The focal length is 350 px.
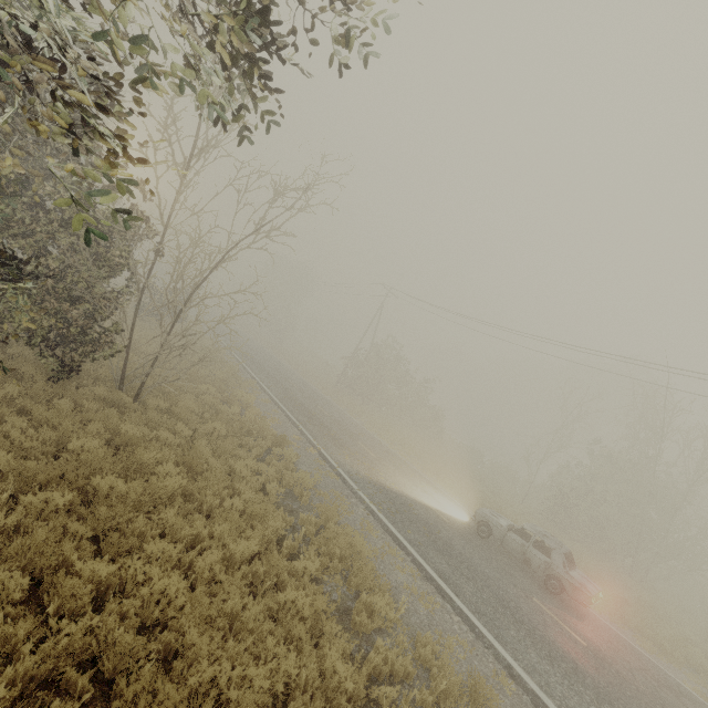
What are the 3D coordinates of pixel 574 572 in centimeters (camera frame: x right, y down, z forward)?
(733, 725, 1175)

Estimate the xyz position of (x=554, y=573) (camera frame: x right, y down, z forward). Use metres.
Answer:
(6.57, 7.18, 11.58)

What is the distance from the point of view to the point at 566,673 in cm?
775

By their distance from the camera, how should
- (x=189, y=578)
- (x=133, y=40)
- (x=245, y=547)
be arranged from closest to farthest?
(x=133, y=40) → (x=189, y=578) → (x=245, y=547)

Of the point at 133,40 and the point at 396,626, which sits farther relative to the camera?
the point at 396,626

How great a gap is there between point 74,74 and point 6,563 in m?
5.49

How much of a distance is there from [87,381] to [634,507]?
2787 centimetres

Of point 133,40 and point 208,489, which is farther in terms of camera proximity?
point 208,489

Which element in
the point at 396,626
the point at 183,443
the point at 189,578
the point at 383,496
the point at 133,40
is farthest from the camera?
the point at 383,496

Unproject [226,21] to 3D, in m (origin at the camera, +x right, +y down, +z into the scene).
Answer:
(-1.04, -2.72, 2.89)

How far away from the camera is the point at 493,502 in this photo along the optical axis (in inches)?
808

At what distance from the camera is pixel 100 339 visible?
394 inches

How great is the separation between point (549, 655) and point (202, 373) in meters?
15.8

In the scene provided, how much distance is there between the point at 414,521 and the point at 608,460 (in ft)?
62.7

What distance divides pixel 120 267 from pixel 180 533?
713 cm

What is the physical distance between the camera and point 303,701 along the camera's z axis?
4.64 meters

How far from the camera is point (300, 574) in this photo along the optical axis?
6.89 m

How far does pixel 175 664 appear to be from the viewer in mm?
4160

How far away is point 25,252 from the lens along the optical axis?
26.1 feet

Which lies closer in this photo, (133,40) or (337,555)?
(133,40)

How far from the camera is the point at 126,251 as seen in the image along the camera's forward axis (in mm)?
9164
